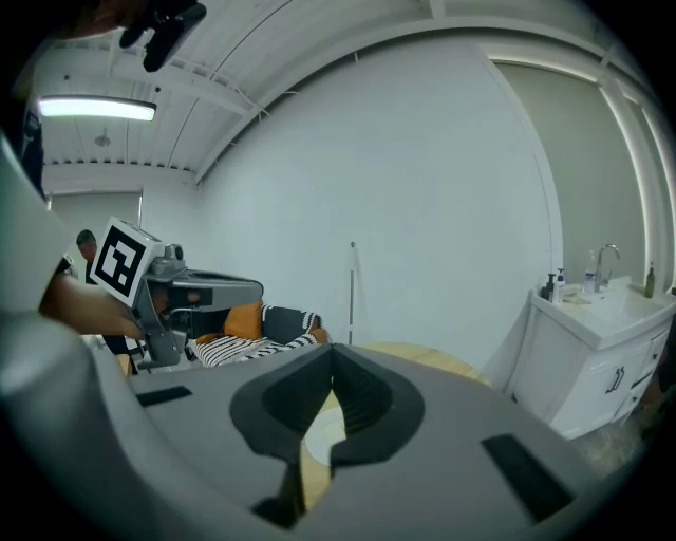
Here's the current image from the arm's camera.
The point at (346, 253) appears at a camera distance of 1.011 metres.
Seen from the camera, the point at (427, 245) lies at a depth of 0.774 metres.
Measured from the camera, the point at (288, 253) is 1.257 metres away.
The point at (340, 212) appears at a camera distance of 0.998 metres.
The distance from the camera to the point at (252, 146) exceeds that to the point at (399, 268) by 0.537 metres.
